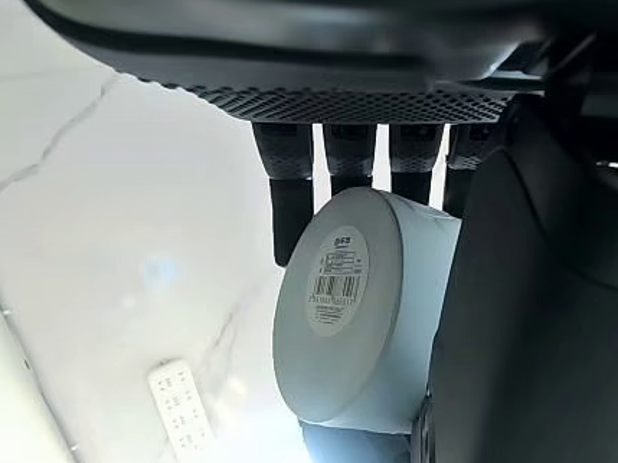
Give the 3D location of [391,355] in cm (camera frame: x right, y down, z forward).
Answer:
(1.8, 2.7, 9.6)

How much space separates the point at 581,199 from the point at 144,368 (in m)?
0.84

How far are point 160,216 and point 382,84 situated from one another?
0.79m

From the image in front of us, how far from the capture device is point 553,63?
0.189ft

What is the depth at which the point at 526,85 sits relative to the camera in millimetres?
73

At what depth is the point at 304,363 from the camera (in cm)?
11.9

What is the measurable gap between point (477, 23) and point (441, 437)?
0.07 metres

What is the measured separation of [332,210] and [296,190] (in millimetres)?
37

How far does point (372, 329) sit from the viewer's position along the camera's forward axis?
0.334ft

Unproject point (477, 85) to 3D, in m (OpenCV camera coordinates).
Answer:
(0.033, -0.029, 0.081)

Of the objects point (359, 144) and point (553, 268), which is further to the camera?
point (359, 144)

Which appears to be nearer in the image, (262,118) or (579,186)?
(579,186)

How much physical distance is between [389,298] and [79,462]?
2.704 feet

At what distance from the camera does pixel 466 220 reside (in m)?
0.07

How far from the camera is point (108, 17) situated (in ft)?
0.21

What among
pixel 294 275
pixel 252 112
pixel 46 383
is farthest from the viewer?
pixel 46 383

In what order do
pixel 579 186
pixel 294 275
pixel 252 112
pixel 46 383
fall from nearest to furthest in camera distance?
pixel 579 186 → pixel 252 112 → pixel 294 275 → pixel 46 383

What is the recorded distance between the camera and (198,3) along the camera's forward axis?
0.06 meters

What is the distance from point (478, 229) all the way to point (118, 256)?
0.79m

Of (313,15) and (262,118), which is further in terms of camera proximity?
(262,118)

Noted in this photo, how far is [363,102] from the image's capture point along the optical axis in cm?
9.5

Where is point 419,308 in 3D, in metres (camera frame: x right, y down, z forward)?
(0.025, 0.018, 0.097)

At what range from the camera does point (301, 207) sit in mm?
167
